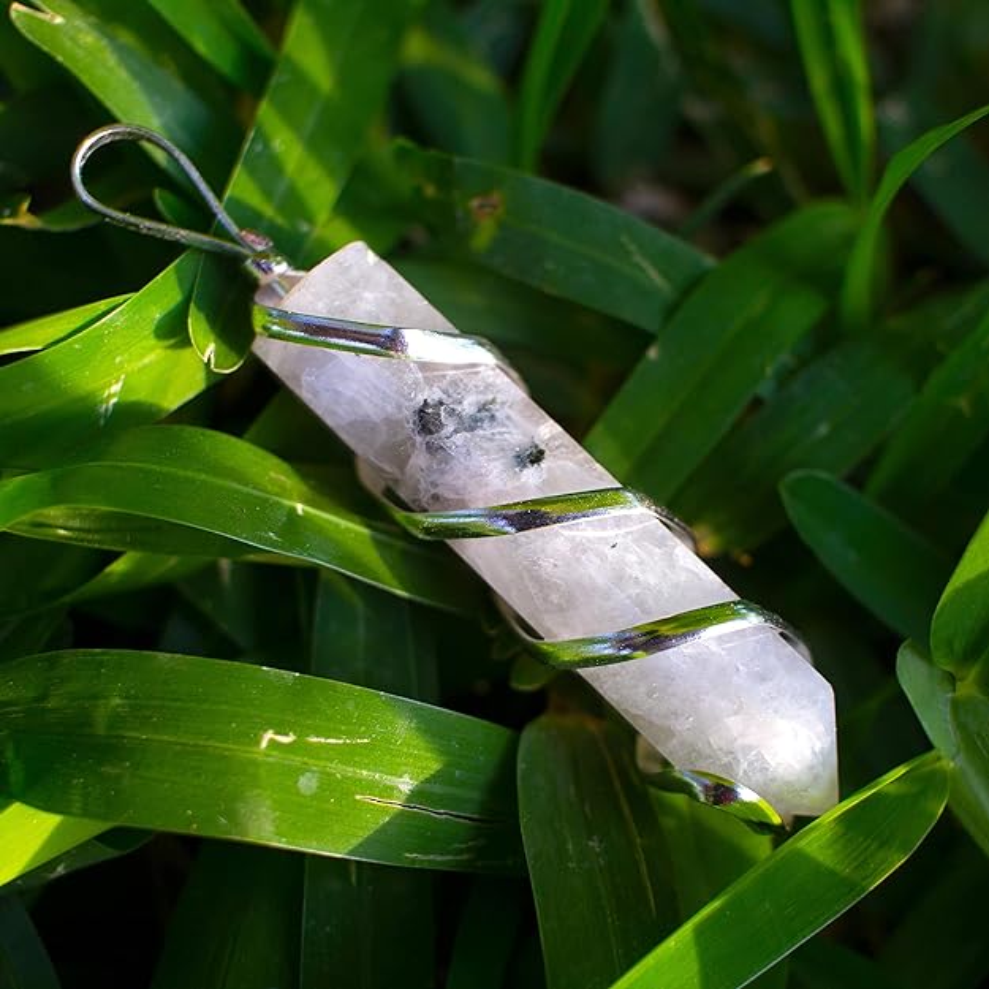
Operator: How far is it from the shaded leaf at (554, 238) over to the silver wire wrap at (469, 516)?
A: 0.052 m
B: 0.025 m
C: 0.110 m
Robot: B
Operator: Distance from camera to the white crystal: does it exceed 0.11 m?
A: No
B: Yes
Robot: A
Operator: How far from the wire bail loop at (168, 231) is the white crystal at (568, 562)?
A: 0.010 m
B: 0.028 m
C: 0.017 m
Robot: B
Operator: Can you estimate how far pixel (516, 742) is from pixel (926, 586)?
A: 0.026 m
B: 0.015 m
Robot: A
Operator: What is the distance between pixel (173, 747) and pixel (494, 761), measured point to point, in m?
Robot: 0.018 m.
